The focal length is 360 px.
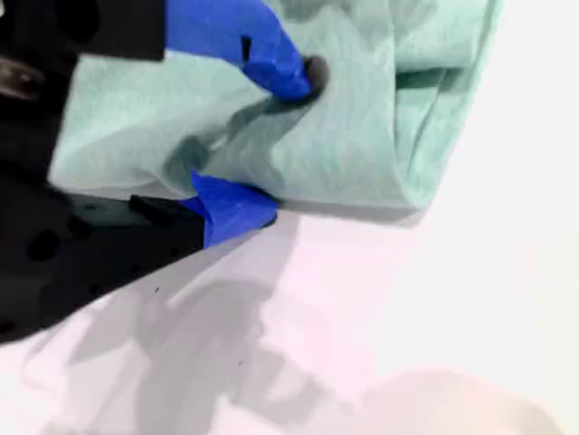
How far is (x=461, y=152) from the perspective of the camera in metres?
0.129

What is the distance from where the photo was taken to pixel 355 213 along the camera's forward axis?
0.462 ft

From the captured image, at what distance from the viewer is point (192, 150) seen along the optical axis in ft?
0.483
